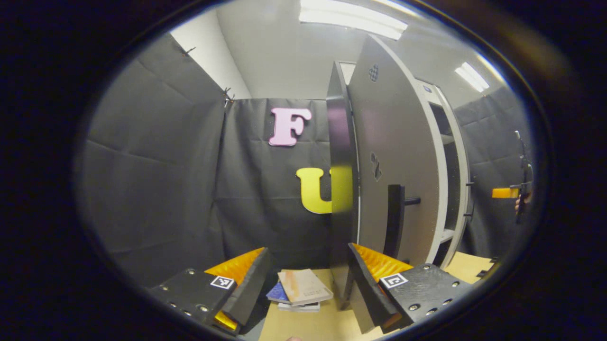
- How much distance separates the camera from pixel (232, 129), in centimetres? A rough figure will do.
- The camera is 100 centimetres from pixel (232, 129).
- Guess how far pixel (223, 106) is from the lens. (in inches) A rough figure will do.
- 39 inches or so.
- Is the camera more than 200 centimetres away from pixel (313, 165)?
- no
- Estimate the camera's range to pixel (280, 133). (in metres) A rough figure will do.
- About 1.03 metres.
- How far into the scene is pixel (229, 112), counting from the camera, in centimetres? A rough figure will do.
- That's 102 centimetres.
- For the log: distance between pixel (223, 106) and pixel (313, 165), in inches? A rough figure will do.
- About 36 inches apart.
